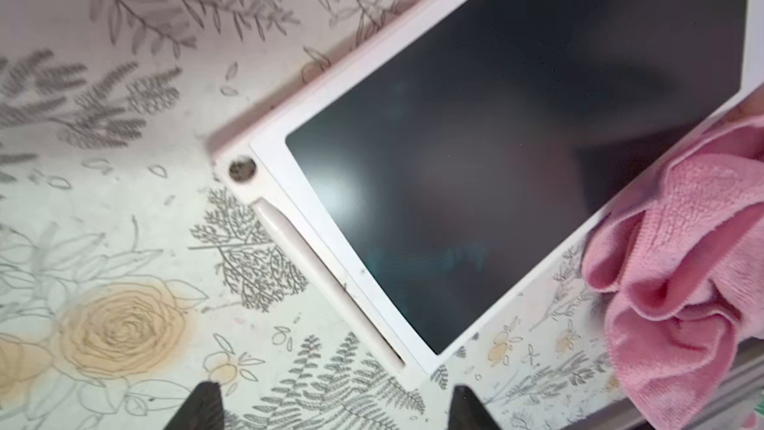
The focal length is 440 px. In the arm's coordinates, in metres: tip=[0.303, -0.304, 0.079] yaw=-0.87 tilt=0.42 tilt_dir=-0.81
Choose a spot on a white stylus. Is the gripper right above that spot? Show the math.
White stylus: pixel (275, 221)
Spot straight below the gripper: (269, 233)
Gap right in the image ≈ 0.002 m
Gap up in the image ≈ 0.004 m
Image right, in the arm's axes = (cos(yaw), sin(yaw)) = (cos(-0.87), sin(-0.87)) = (0.645, -0.764)
Image up, in the arm's axes = (-sin(yaw), cos(yaw)) = (0.764, 0.645)
Move = gap right × image right + gap up × image up = 0.002 × (0.645, -0.764) + 0.004 × (0.764, 0.645) = (0.004, 0.001) m
New position = tip + move = (0.303, -0.304) + (0.004, 0.001) = (0.307, -0.303) m
Distance to move = √(0.004² + 0.001²) = 0.004 m
Lined up (within 0.02 m)? 0.004 < 0.02, so yes
